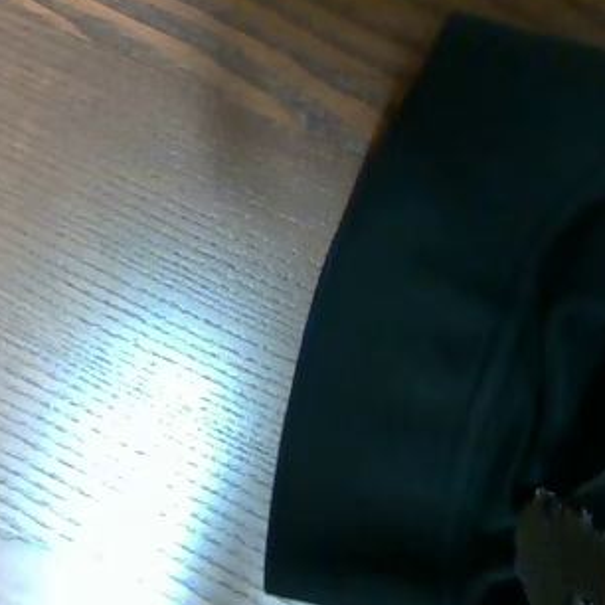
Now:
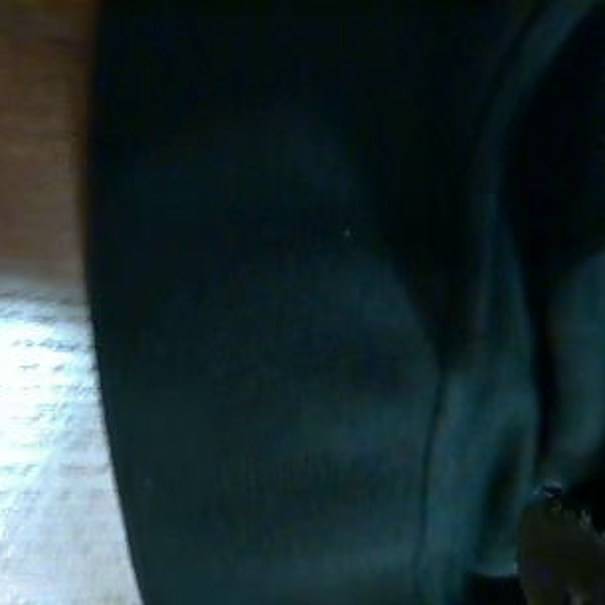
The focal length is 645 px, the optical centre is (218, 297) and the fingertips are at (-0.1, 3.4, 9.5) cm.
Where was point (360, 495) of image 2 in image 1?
[423, 434]
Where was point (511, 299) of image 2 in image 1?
[529, 331]
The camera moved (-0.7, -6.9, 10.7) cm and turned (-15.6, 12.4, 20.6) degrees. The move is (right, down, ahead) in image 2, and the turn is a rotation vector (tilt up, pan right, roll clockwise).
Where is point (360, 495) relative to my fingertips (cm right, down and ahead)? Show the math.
In image 1: (423, 434)
Lens distortion: small
Corrected for the turn = (423, 434) rotated by (15.6, -12.4, -20.6) degrees = (280, 205)
Disparity in y = 205 - 495 = -290 px
Pixels from centre = 205 - 297 = -92 px
Depth = (focal length · move down - pixels from centre · move ahead) / disparity = (645 · (-6.9) - (-92) · 10.7) / (-290) = (-4450.5 - (-984.4)) / (-290) = -3466.1 / (-290) = 12.0 cm
Right of the camera = (x - centre x) · depth / focal length = (360 - 218) · 12.0 / 645 = 2.6 cm
Down from the camera = (y - centre y) · depth / focal length = (495 - 297) · 12.0 / 645 = 3.7 cm
From the fingertips = (right, down, depth) - fingertips = (2.6, 3.7, 12.0) - (-0.1, 3.4, 9.5) = (2.7, 0.3, 2.5) cm
If I closed now, would that point be between the fingertips? no
